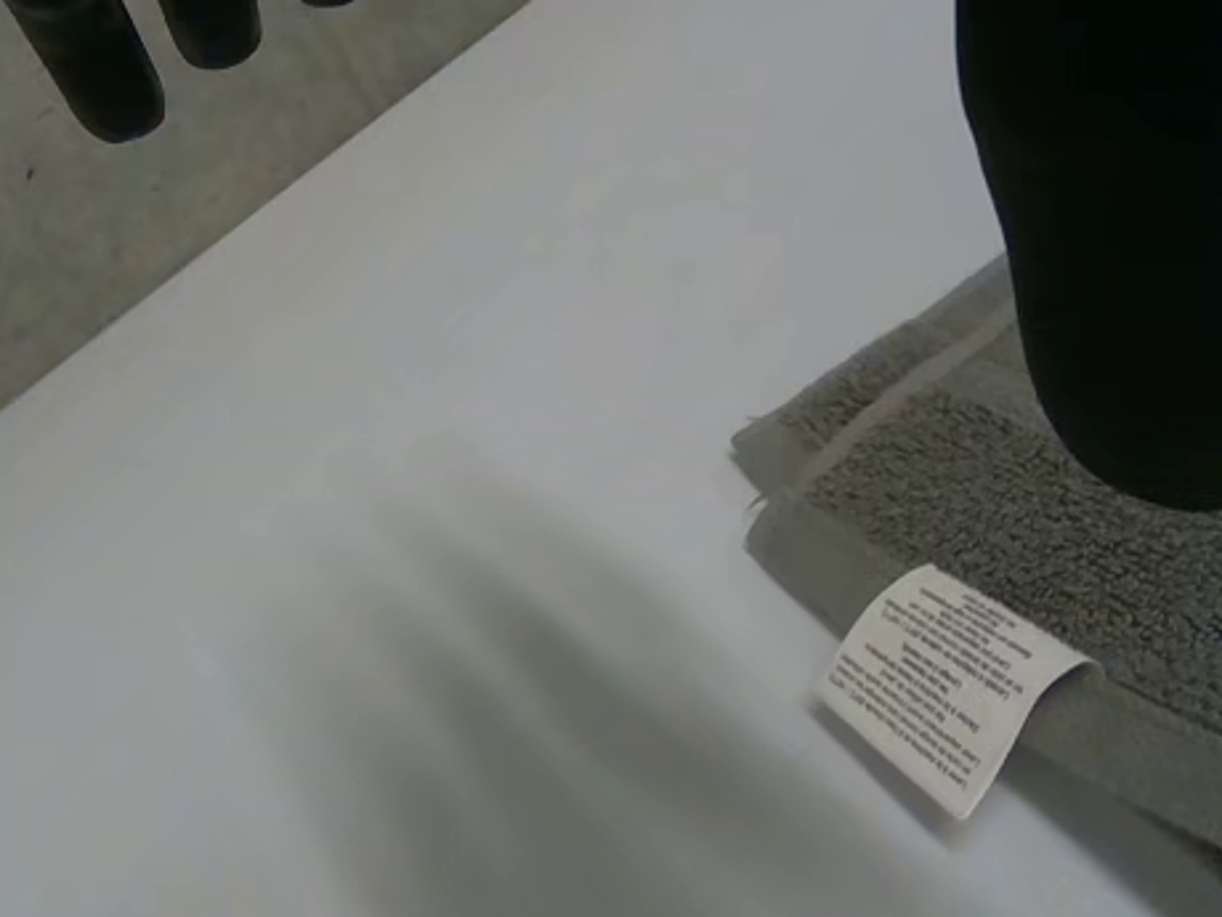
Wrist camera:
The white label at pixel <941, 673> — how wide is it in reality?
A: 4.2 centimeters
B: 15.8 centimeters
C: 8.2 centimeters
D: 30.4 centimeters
A

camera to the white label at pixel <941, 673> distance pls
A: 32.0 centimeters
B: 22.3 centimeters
B

